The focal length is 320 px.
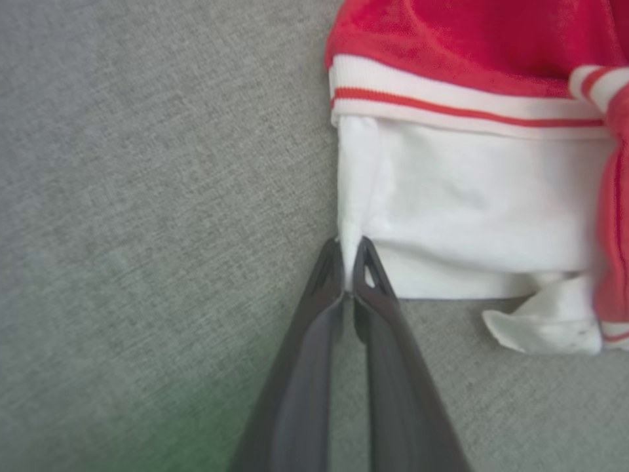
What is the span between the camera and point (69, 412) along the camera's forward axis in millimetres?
82

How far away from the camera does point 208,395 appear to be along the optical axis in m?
0.086

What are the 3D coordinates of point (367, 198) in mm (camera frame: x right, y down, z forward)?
(17, -12, 100)

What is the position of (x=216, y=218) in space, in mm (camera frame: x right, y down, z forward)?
(-28, -5, 94)

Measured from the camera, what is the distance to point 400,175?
104 millimetres

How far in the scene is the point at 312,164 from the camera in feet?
0.332

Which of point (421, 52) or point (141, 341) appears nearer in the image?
point (141, 341)

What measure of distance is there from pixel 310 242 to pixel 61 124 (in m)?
0.079

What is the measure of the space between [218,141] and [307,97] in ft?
0.108

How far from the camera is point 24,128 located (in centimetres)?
9.2

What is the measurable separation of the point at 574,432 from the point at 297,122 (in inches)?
5.58

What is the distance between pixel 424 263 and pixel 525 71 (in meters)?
0.082

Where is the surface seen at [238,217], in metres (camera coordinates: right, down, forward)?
(-0.022, -0.006, 0.095)

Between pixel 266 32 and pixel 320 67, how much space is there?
2.2 centimetres

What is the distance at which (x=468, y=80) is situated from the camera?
0.358 ft

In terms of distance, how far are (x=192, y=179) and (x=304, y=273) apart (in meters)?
0.043

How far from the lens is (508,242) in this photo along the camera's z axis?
0.099 m

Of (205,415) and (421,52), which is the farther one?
(421,52)

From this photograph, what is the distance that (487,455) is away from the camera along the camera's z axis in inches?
3.80

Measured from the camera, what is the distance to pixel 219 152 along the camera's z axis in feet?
0.320
